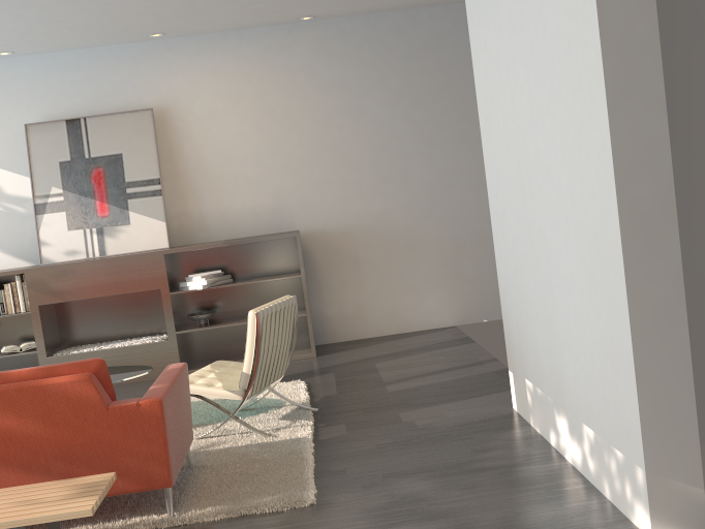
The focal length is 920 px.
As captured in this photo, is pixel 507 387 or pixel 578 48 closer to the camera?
pixel 578 48

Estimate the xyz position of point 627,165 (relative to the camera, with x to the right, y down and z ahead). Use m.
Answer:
(1.01, -0.36, 3.36)

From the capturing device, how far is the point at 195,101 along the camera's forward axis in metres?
8.88

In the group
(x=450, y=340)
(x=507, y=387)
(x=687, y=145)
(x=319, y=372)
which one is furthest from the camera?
(x=450, y=340)

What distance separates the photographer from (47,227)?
28.1 ft

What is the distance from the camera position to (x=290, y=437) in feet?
18.2

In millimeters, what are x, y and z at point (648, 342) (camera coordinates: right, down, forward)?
(1104, 291, 3410)

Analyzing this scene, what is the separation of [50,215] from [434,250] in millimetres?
3697

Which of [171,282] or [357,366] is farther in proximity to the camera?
[171,282]

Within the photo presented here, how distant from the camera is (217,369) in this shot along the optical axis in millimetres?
6182

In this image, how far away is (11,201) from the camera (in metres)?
8.83

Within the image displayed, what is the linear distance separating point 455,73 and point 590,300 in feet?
18.2

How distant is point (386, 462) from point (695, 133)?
2.30 metres

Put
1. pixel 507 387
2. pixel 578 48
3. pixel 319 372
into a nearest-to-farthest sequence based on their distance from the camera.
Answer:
1. pixel 578 48
2. pixel 507 387
3. pixel 319 372

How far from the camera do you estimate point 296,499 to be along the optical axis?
174 inches

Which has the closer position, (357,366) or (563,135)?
(563,135)

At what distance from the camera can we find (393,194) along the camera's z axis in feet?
29.7

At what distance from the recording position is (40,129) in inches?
341

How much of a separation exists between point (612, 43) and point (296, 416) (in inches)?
139

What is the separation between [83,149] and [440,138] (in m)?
3.43

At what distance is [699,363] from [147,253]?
5.21 metres

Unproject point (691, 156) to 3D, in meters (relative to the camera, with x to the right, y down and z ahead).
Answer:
(1.64, -0.52, 4.43)

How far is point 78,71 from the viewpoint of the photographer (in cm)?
879
